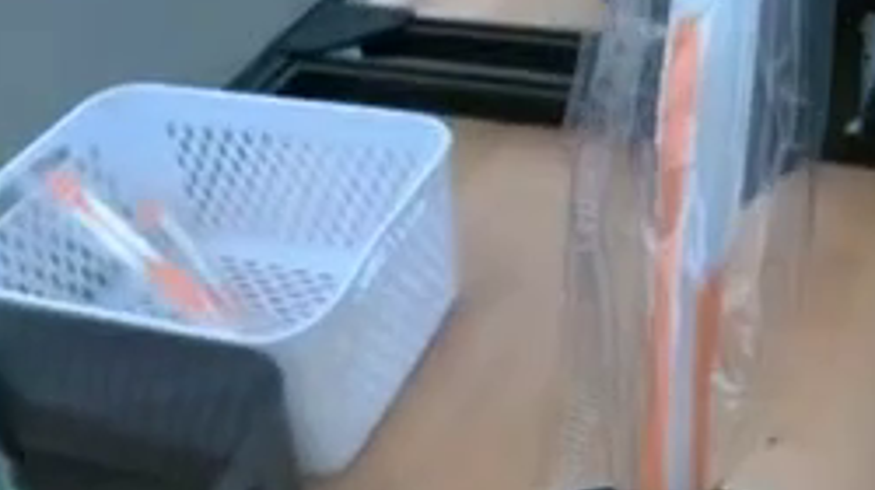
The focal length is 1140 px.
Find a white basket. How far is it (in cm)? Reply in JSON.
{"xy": [302, 183], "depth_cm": 53.9}
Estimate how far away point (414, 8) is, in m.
0.71
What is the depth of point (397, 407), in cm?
48.5
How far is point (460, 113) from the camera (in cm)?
64.9
